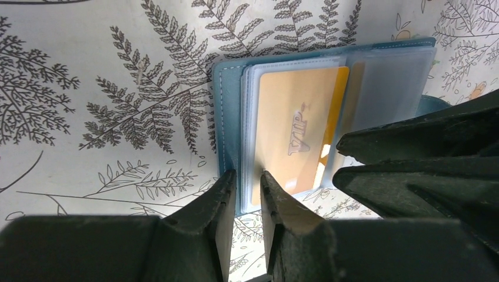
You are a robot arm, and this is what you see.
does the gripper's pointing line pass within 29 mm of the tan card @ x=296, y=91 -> no
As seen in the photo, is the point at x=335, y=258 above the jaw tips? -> no
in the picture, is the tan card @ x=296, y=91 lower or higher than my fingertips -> higher
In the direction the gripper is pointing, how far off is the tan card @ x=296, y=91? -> approximately 25 mm
